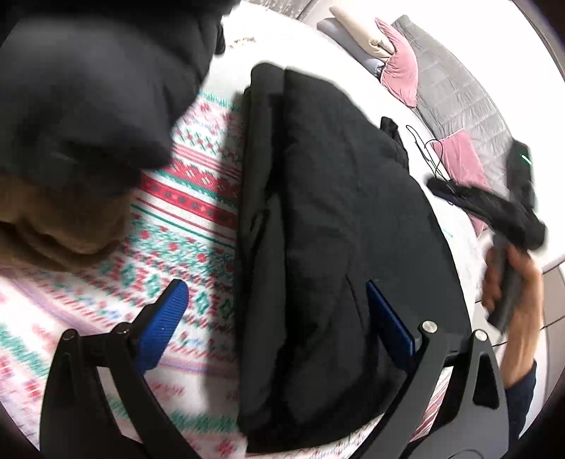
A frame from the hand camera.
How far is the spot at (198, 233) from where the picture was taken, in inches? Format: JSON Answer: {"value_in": 6.1}
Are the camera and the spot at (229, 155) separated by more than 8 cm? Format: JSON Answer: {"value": true}
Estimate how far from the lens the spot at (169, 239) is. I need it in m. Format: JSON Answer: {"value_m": 0.140}
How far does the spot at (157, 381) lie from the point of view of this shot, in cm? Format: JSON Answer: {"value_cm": 9.4}
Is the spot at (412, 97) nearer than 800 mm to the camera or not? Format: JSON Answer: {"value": false}
